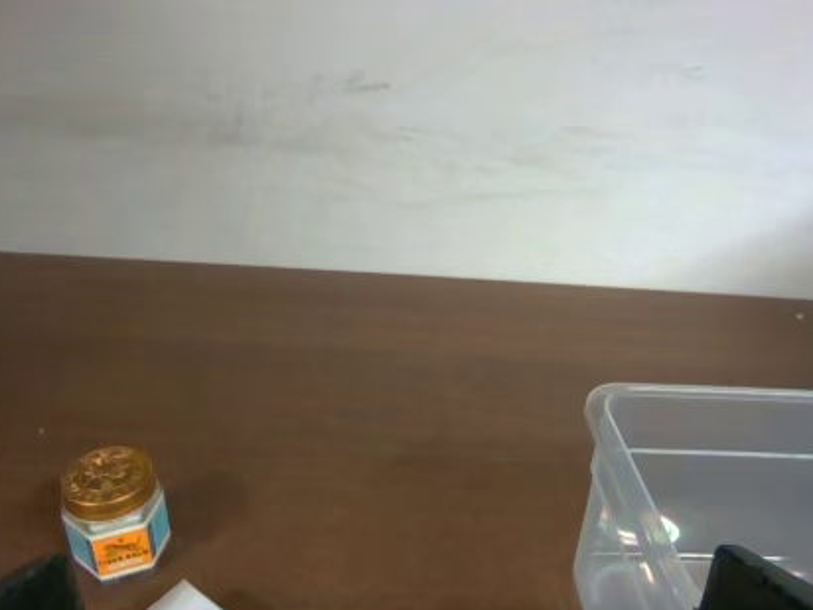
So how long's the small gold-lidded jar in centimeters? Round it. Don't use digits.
Six centimetres.
